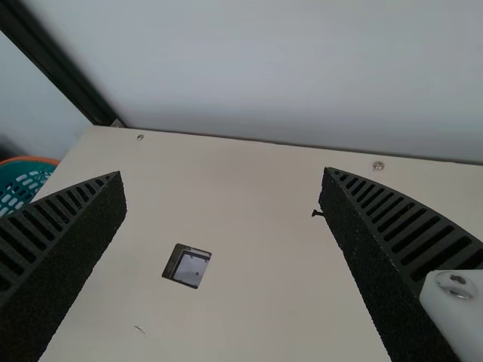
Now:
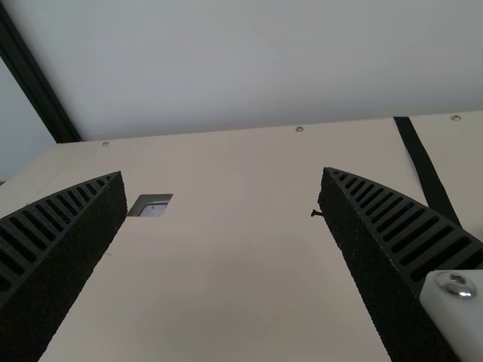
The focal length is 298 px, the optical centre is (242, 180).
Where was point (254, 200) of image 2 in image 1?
[310, 297]
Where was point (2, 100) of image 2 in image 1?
[29, 73]
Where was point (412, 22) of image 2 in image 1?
out of view
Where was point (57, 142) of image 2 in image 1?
[93, 123]
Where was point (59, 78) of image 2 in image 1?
[81, 58]
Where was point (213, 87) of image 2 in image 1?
[269, 88]
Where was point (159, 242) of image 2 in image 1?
[198, 332]
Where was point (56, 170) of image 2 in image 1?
[93, 173]
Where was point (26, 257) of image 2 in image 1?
on the gripper
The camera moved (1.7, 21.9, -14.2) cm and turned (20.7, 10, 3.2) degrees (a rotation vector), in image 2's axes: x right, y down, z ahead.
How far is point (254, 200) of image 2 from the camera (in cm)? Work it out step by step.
In image 1: (310, 297)
Lens distortion: small
Without the rotation = (310, 297) rotated by (-20.7, -10, -3.2) degrees = (277, 439)
Disparity in y = 439 − 200 = 239 px
Pixels from centre = 439 − 180 = 259 px
Depth = (focal length × move down − pixels from centre × move ahead) ÷ disparity = (298 × 21.9 − 259 × (-14.2)) ÷ 239 = (6526.2 − (-3677.8)) ÷ 239 = 10204 ÷ 239 = 42.7 cm
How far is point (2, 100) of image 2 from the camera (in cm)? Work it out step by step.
In image 1: (29, 73)
Lens distortion: small
Without the rotation = (29, 73) rotated by (-20.7, -10, -3.2) degrees = (-48, 192)
Disparity in y = 192 − 100 = 92 px
Pixels from centre = 192 − 180 = 12 px
Depth = (focal length × move down − pixels from centre × move ahead) ÷ disparity = (298 × 21.9 − 12 × (-14.2)) ÷ 92 = (6526.2 − (-170.4)) ÷ 92 = 6696.6 ÷ 92 = 72.8 cm
